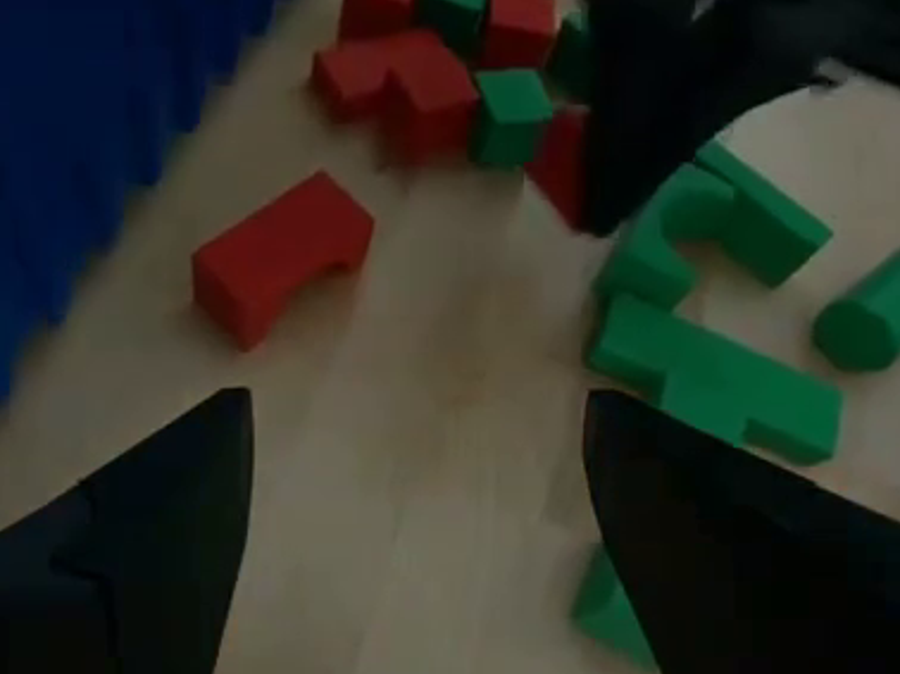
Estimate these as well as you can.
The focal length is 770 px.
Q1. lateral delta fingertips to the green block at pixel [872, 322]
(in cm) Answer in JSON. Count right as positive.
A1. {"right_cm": 18.4}

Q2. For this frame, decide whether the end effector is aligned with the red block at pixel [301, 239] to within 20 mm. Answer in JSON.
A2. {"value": false}

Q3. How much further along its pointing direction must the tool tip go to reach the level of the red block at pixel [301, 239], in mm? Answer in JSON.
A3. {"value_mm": 159}

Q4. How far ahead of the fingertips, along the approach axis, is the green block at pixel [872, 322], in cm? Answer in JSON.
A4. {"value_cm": 17.2}

